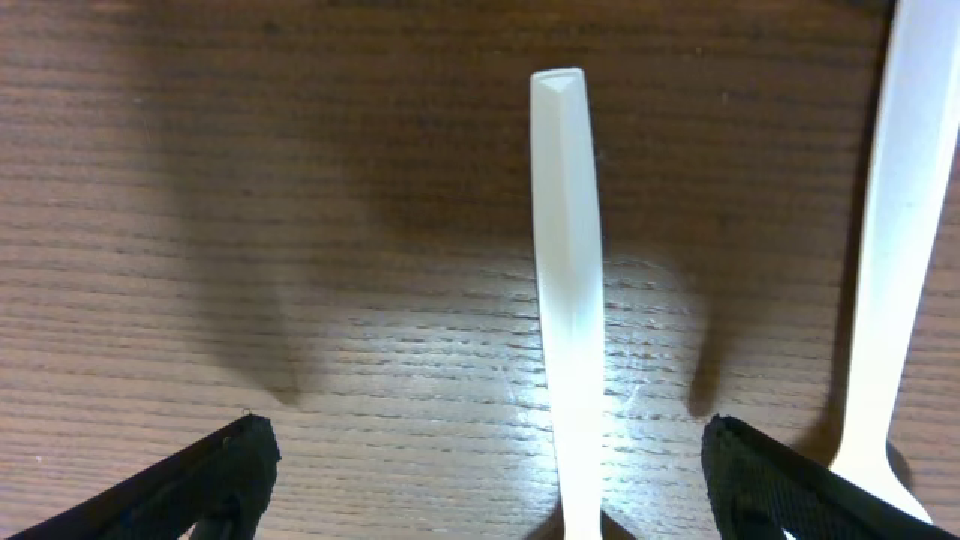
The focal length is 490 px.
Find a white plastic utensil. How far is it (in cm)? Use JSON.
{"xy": [561, 144], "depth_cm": 7.9}
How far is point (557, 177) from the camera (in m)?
0.081
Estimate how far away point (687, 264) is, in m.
0.087
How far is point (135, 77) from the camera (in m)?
0.078
